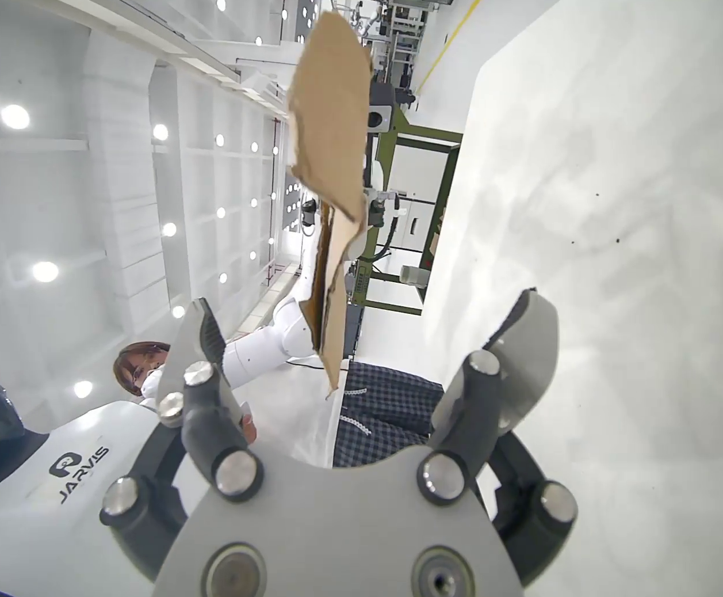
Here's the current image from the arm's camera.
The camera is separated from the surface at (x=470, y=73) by six feet.
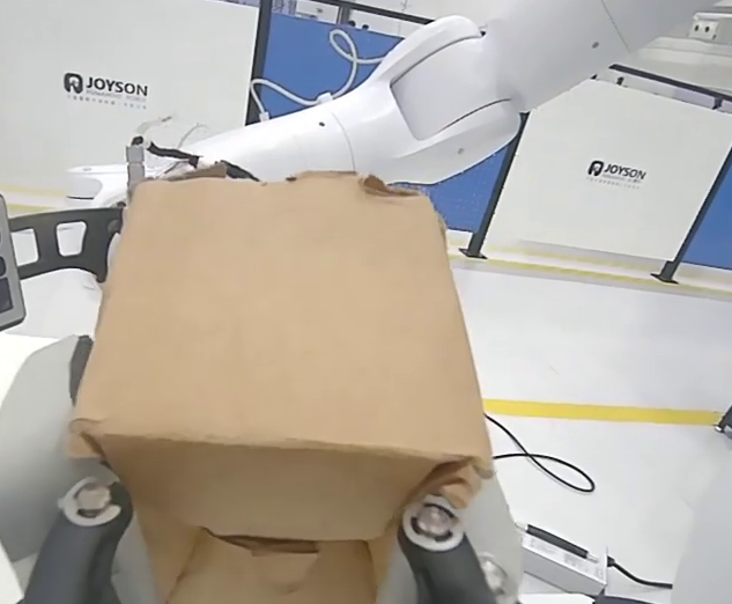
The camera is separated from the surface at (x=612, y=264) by thirteen feet.
